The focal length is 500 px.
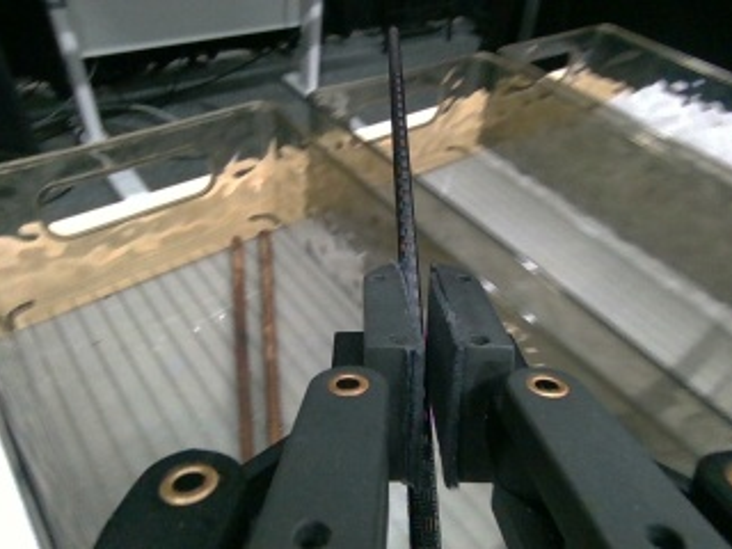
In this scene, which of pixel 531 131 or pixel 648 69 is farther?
pixel 648 69

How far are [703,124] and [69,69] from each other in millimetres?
1401

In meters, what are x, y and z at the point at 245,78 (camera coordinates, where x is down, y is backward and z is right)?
(-0.702, -1.782, -0.430)

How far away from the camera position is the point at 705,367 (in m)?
0.27

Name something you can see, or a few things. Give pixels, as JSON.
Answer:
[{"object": "black chopstick", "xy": [401, 195]}]

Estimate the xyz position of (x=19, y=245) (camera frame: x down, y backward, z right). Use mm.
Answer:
(-13, -226, -158)

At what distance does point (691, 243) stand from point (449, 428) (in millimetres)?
285

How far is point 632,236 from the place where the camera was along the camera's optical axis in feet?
1.06

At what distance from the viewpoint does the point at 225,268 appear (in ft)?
0.91

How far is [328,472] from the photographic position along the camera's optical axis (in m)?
0.06

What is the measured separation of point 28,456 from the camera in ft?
0.43

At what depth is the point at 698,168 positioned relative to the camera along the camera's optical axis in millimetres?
272

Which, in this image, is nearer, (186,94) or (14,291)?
(14,291)

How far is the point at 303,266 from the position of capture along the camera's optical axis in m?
0.28

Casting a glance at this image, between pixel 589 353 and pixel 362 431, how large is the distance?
15.4 centimetres

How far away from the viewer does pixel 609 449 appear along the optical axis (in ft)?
0.19

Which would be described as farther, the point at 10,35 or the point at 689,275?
the point at 10,35
